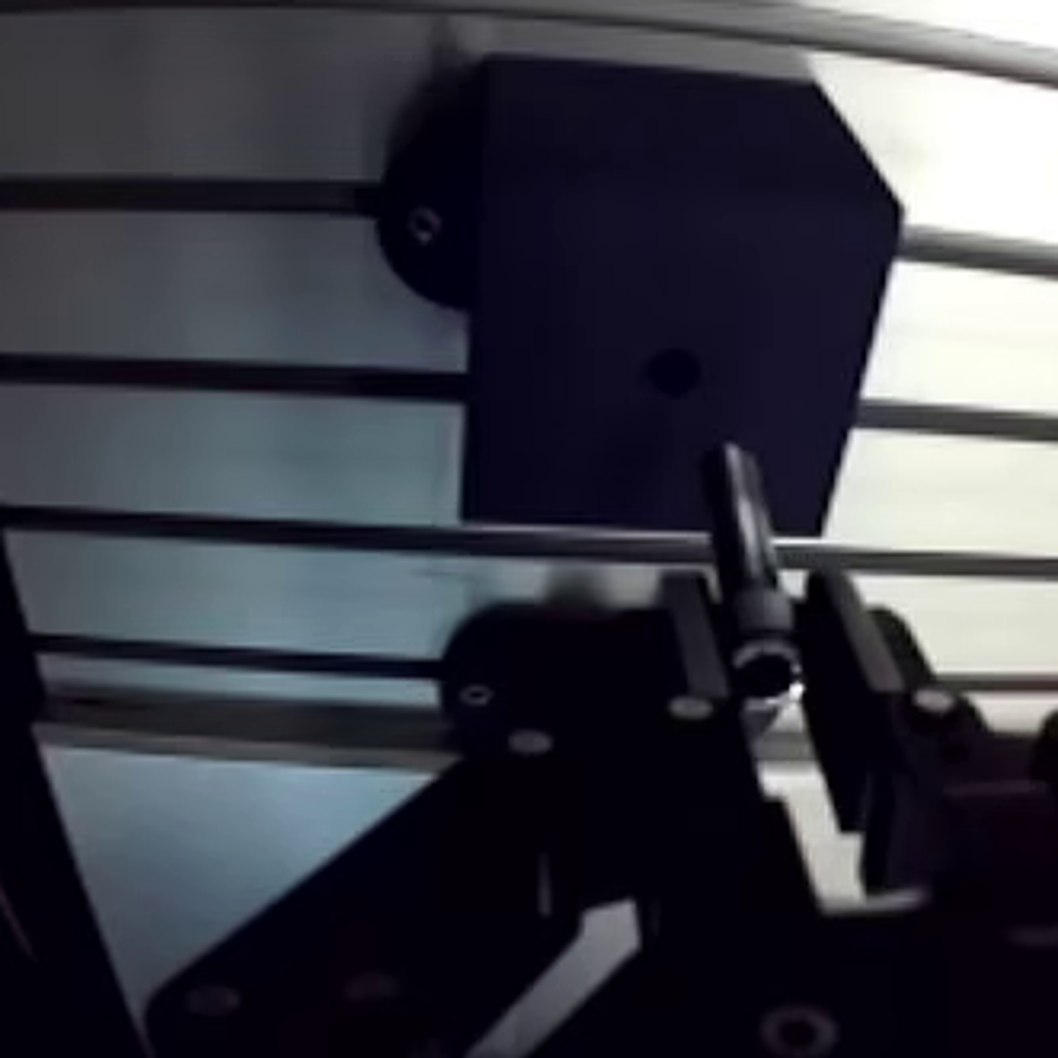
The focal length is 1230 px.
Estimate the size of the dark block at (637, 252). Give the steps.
Actual size ≈ 9.5 cm
Endpoints: (623, 526), (647, 69)
Size in pixels = √((647 − 623)² + (526 − 69)²) = 458 px
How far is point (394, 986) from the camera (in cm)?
9.9
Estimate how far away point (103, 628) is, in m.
0.353
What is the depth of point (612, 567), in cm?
34.5
